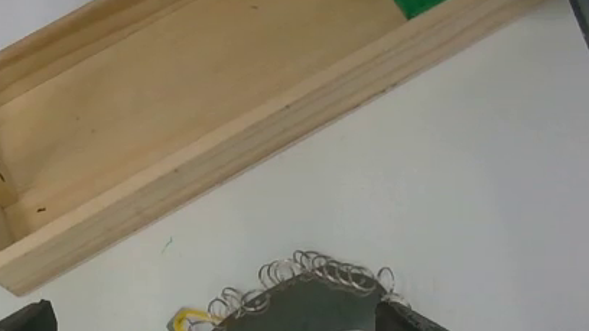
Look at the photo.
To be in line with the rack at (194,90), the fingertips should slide 1 inch left.
